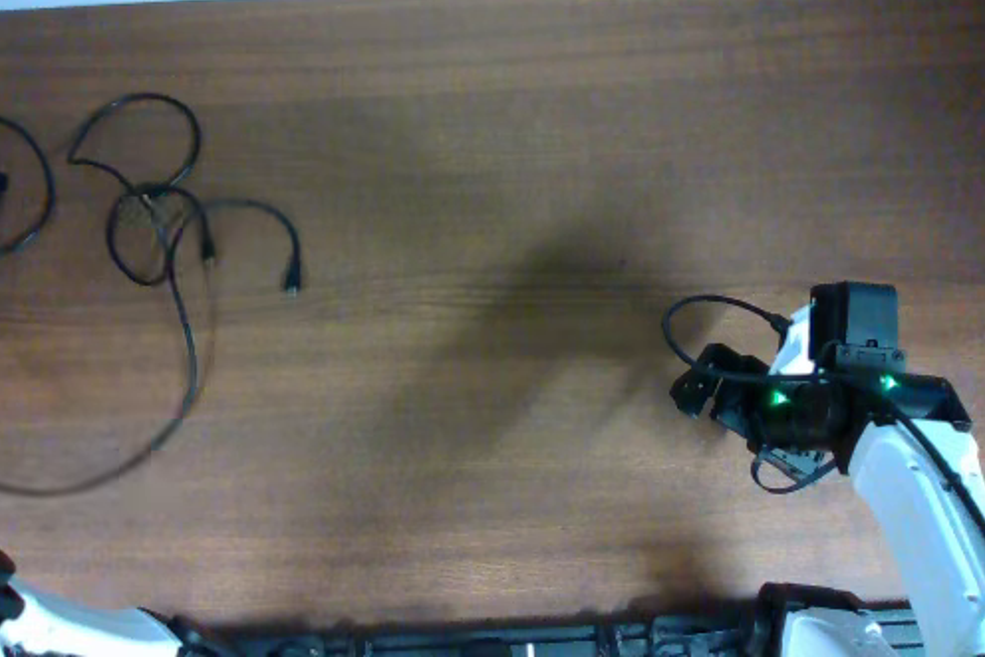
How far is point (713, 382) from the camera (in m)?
0.78
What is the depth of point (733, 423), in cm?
75.6
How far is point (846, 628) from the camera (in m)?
0.65
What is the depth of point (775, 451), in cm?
76.3
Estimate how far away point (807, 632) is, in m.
0.65
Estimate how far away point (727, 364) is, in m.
0.78
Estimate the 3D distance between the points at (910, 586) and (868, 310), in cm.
21.5
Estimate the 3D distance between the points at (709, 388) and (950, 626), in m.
0.33
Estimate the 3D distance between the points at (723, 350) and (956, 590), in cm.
33.2
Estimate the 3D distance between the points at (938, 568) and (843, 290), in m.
0.24
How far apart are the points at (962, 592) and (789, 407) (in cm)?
26.0
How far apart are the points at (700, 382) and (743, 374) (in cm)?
3.6
